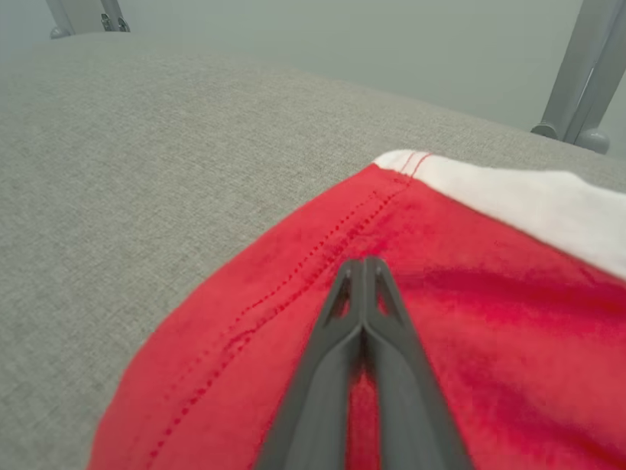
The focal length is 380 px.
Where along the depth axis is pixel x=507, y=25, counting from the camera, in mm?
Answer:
442 millimetres.
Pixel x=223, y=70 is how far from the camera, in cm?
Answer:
31.8 centimetres.
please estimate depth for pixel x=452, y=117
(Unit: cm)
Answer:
25.3 centimetres.
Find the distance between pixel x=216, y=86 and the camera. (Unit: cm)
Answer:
28.9 centimetres.
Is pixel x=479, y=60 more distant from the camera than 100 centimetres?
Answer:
No.
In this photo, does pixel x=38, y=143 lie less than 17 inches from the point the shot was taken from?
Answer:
Yes.
